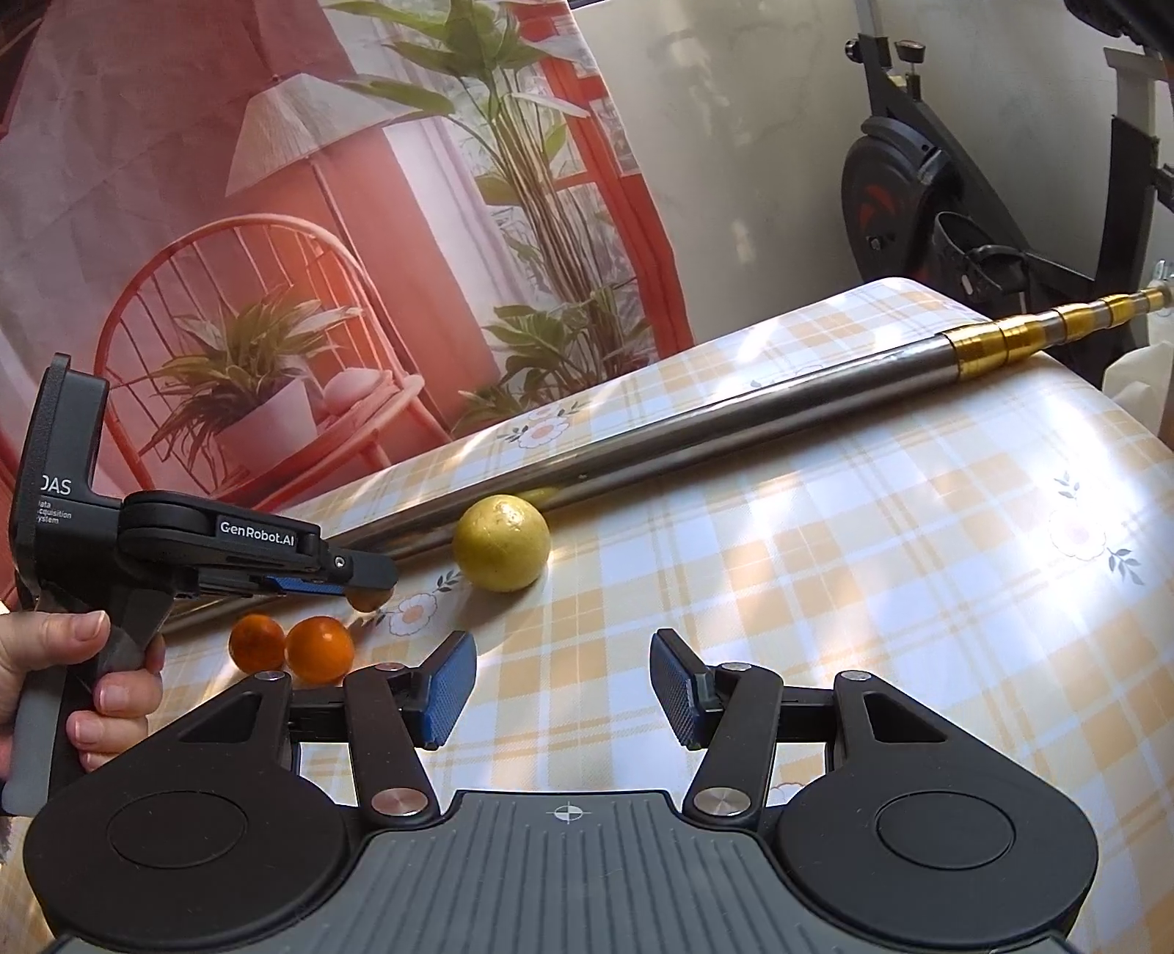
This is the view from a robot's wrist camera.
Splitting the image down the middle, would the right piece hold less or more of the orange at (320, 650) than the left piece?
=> Less
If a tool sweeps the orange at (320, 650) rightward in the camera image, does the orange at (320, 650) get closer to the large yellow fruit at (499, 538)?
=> Yes
